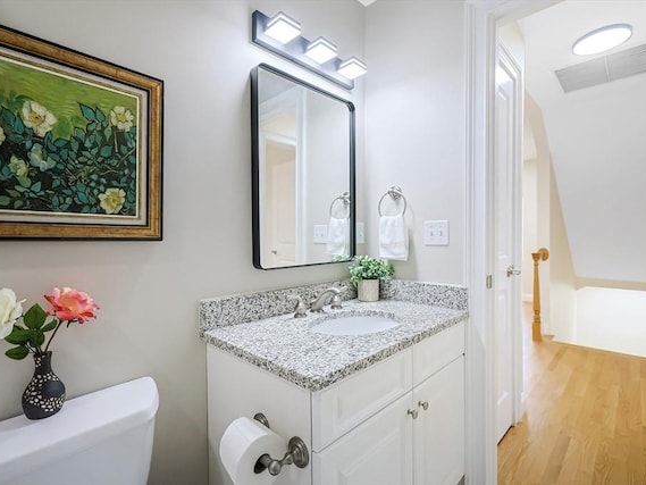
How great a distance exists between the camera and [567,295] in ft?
13.2

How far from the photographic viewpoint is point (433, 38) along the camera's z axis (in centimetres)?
162

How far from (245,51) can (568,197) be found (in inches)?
145

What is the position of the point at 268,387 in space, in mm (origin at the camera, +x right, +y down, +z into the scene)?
(-156, 412, 916)

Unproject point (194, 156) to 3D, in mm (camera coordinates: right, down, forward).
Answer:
(-460, -308, 1147)

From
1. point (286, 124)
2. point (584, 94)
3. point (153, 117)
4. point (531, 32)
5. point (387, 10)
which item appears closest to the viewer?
point (153, 117)

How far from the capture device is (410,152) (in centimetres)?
169

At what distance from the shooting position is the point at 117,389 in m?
0.94

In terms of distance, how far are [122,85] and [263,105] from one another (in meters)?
0.53

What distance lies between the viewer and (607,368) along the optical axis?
2.89 metres

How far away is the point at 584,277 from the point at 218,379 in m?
4.48

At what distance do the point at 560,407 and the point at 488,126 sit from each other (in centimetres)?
205

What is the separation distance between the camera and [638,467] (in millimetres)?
1694

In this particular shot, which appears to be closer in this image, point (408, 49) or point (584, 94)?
point (408, 49)

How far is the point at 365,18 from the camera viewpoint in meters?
1.88

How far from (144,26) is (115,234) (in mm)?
685

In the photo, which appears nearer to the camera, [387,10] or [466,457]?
[466,457]

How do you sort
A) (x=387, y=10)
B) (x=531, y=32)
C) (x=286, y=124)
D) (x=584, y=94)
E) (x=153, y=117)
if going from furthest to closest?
(x=584, y=94), (x=531, y=32), (x=387, y=10), (x=286, y=124), (x=153, y=117)

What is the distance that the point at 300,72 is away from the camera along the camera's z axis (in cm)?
153

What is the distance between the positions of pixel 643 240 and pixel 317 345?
12.9 feet

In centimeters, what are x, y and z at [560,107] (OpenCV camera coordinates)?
(224, -128, 314)

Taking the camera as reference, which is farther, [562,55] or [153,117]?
[562,55]

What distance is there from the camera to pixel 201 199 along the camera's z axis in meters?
1.16
